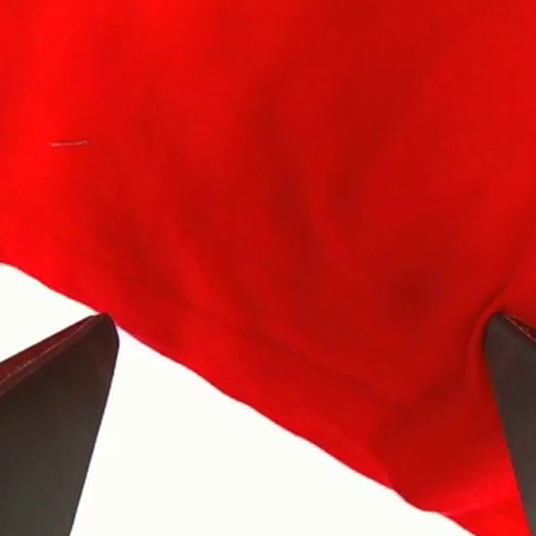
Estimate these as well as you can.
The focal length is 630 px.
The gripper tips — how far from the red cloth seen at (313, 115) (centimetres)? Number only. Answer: 5.0
